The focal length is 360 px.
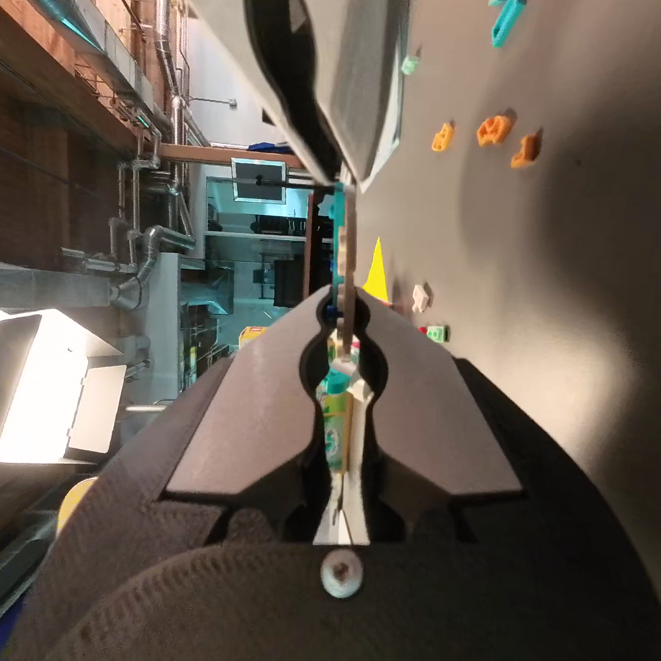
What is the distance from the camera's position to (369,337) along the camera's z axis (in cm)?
10.4

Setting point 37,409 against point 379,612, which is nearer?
point 379,612

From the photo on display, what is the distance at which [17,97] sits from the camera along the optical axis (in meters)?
3.544

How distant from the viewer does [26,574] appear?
5.363 feet

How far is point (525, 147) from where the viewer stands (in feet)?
0.363

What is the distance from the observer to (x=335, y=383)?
0.694 feet

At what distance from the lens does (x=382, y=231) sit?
0.329 meters

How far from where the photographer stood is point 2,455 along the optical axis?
1.609 ft

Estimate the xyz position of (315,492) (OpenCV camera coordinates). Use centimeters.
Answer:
(-0.2, 3.5, 7.8)

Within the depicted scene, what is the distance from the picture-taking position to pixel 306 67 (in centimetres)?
10.0

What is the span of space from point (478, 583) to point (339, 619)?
0.063ft

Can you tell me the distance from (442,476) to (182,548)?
0.045 meters

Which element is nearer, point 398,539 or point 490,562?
point 490,562

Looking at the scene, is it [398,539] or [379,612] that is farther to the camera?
[398,539]

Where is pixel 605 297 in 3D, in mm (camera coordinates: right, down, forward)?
(67, -8, 83)

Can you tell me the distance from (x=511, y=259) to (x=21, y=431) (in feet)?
2.129

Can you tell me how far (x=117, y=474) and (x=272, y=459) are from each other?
0.092 ft
